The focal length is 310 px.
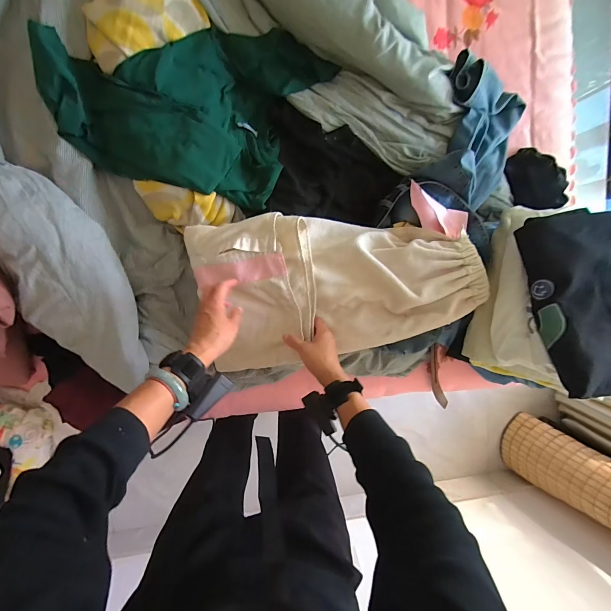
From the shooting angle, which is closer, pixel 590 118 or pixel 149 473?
pixel 149 473

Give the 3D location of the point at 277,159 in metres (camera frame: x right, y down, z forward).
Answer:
(-0.054, -0.284, 0.610)

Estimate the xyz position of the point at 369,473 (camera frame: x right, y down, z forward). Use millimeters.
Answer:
(80, 209, 390)

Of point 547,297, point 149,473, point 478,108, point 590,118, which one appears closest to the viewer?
point 547,297

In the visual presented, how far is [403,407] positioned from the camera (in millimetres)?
1264

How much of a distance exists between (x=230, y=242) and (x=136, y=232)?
0.739 ft

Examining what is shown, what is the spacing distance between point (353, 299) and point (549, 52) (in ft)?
2.412

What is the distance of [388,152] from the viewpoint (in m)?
0.629

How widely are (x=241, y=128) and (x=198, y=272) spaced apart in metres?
0.289

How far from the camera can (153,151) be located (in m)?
0.561

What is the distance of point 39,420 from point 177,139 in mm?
652

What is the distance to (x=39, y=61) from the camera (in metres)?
0.522

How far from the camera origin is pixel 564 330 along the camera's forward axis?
47.3 centimetres

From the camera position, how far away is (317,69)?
59.0 centimetres

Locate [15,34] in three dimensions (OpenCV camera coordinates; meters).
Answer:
(-0.508, -0.474, 0.548)

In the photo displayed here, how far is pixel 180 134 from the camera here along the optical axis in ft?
1.841

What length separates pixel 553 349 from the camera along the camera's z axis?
486mm

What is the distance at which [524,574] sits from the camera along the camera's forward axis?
94.1 centimetres

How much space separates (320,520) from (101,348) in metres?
0.493

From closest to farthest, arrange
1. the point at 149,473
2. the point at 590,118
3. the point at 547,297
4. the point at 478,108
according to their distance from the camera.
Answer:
the point at 547,297
the point at 478,108
the point at 149,473
the point at 590,118

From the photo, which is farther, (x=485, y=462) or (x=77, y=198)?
(x=485, y=462)

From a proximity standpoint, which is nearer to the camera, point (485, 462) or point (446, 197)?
point (446, 197)

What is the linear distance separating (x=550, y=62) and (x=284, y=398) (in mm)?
974
